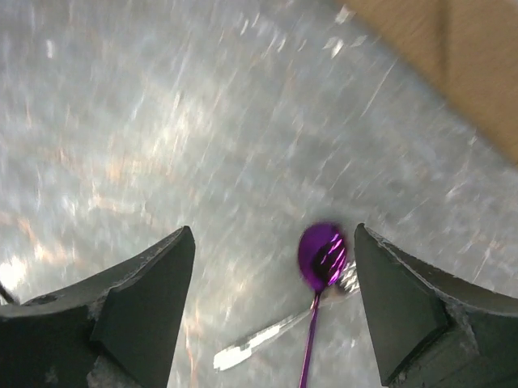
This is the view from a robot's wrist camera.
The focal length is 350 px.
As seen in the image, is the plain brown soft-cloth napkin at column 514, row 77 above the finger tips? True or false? True.
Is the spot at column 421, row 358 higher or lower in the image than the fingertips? Lower.
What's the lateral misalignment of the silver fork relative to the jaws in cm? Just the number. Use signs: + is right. -3.0
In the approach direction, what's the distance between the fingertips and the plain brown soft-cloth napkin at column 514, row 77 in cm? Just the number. 13.2
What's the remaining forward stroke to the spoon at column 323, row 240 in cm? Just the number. 5.9
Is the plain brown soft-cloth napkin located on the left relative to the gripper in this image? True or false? False.
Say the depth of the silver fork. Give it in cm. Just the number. 29.0
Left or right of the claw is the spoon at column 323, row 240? right
